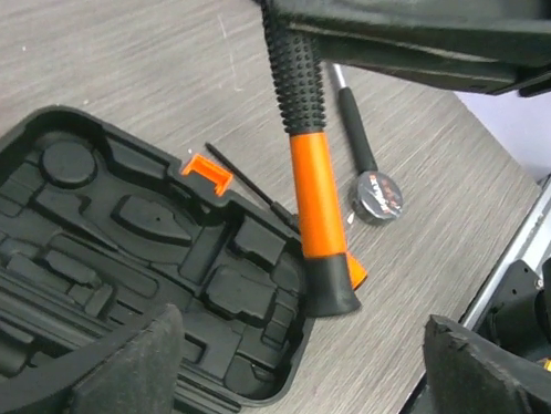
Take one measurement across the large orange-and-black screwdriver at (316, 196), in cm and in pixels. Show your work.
Real size ≈ 7.1 cm
Edges: (291, 31), (334, 315)
Size in the image = √((334 − 291)² + (315 − 31)²) = 287 px
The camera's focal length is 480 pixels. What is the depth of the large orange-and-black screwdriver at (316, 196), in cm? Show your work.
Distance from the camera = focal length × real size / size in the image = 480 × 7.1 / 287 = 11.9 cm
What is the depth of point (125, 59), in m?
0.428
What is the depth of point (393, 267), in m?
0.473
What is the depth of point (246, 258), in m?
0.383
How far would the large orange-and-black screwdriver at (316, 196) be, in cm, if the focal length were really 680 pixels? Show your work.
Distance from the camera = focal length × real size / size in the image = 680 × 7.1 / 287 = 16.8 cm
